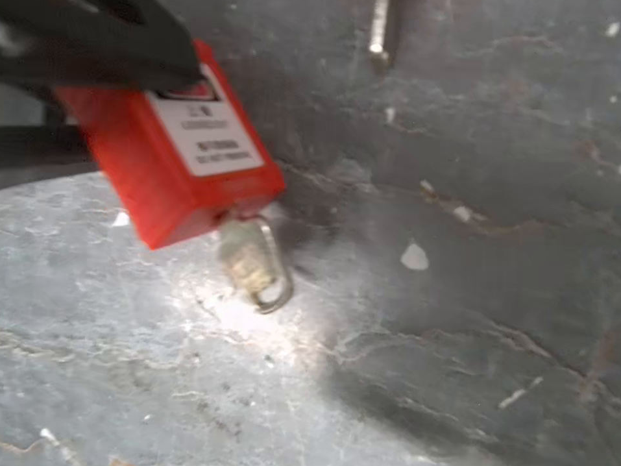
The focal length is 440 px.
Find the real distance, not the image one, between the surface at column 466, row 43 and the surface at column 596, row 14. 2.9 cm
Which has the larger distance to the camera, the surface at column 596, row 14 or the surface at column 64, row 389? the surface at column 64, row 389
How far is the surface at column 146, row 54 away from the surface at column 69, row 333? 11.1 cm
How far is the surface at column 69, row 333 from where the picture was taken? 16.3 cm
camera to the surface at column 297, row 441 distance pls 13.7 cm
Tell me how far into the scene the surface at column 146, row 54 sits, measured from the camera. 9.6 cm
